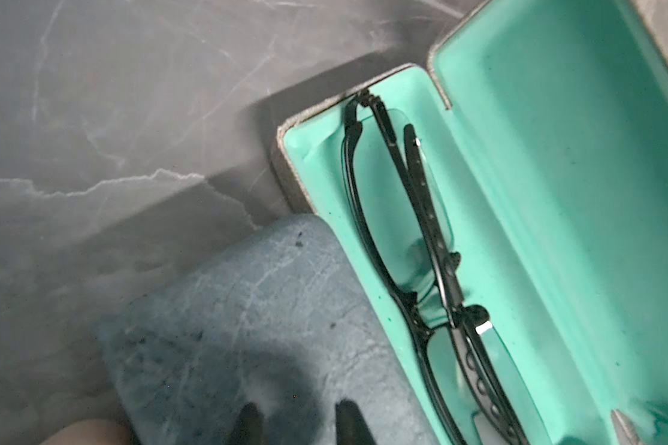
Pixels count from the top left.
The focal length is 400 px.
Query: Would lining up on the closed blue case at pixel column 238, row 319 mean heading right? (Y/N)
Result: N
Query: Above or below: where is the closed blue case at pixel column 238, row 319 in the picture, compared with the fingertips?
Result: above
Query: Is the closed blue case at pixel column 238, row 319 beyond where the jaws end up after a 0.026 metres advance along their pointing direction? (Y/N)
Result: N
